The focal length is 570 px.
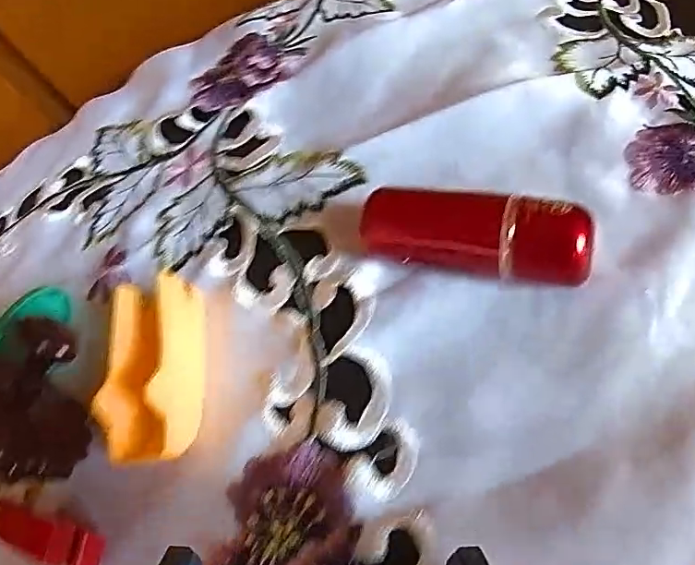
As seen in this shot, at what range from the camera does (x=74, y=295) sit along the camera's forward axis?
0.797ft

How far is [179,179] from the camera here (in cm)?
25.5

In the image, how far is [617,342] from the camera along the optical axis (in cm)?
15.1

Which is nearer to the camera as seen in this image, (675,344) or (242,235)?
(675,344)

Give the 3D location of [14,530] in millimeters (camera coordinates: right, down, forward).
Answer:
(-113, 78, 153)

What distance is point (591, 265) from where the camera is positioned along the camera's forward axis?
0.154 meters

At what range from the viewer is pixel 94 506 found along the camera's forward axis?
0.180 m

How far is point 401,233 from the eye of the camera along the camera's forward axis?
176 millimetres

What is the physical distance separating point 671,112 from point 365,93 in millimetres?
127

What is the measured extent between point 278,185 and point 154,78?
5.89 inches

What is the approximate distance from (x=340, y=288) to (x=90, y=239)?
141 mm

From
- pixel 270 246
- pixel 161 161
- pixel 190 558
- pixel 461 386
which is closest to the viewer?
pixel 190 558

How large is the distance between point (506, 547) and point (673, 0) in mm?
261

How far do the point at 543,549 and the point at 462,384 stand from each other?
5.3 cm

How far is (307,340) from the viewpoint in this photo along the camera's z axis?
18.6 centimetres

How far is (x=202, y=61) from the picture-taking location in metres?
0.306

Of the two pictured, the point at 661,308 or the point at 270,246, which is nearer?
the point at 661,308

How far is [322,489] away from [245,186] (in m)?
0.133

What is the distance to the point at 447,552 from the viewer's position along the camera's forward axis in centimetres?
13.4

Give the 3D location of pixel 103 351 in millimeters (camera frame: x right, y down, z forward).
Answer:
(-100, 25, 218)

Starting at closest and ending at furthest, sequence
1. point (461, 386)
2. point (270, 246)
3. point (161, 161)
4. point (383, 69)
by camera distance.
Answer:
point (461, 386)
point (270, 246)
point (383, 69)
point (161, 161)

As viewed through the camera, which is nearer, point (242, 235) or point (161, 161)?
point (242, 235)

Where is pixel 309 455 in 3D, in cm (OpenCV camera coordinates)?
(-1.1, 5.1, 16.4)
